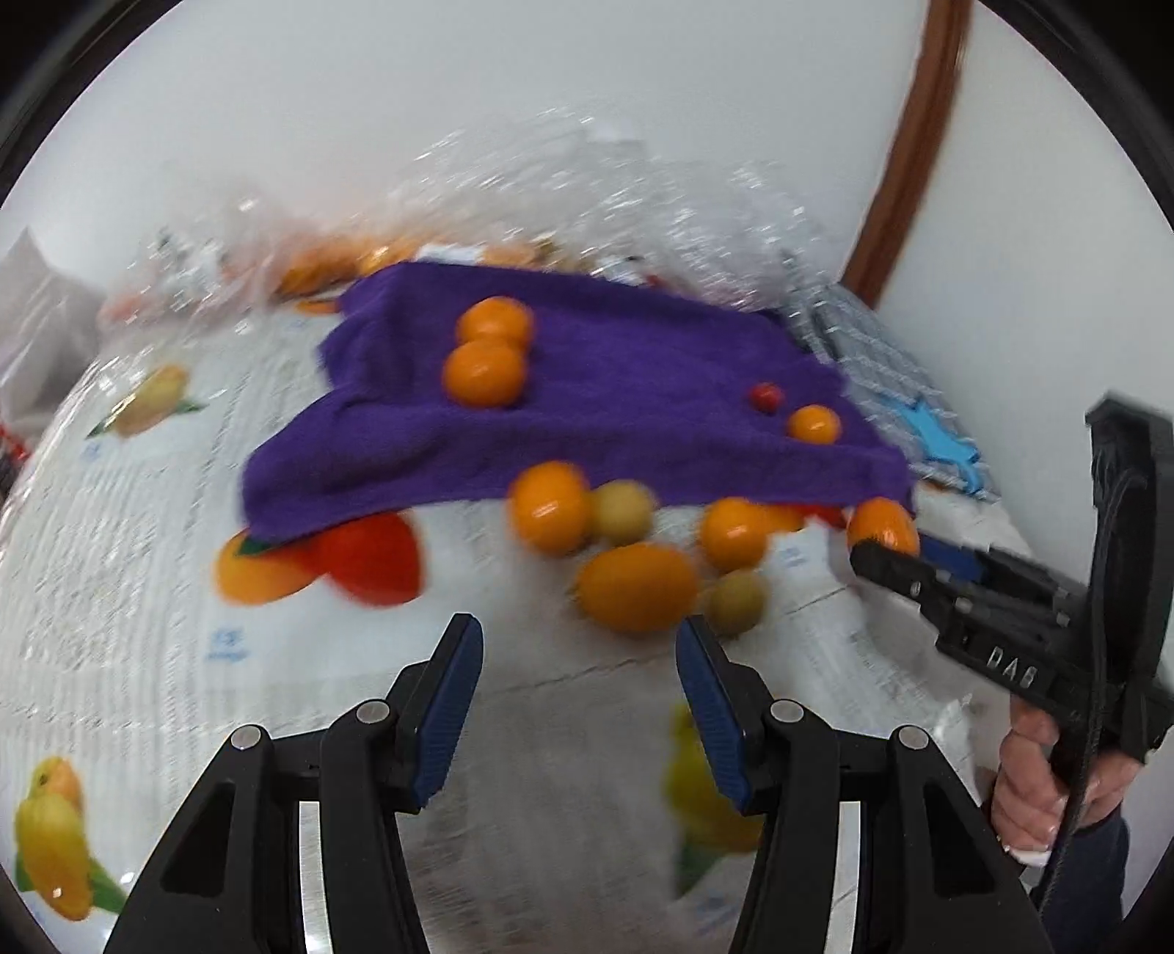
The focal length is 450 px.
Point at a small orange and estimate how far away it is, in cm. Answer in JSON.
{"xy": [486, 369], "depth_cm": 20.5}
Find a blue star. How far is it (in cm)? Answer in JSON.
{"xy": [943, 448], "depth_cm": 34.3}
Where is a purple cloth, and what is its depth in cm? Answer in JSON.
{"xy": [642, 379], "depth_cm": 28.6}
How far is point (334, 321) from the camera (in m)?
0.265
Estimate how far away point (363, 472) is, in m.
0.155
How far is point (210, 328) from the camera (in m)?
0.213
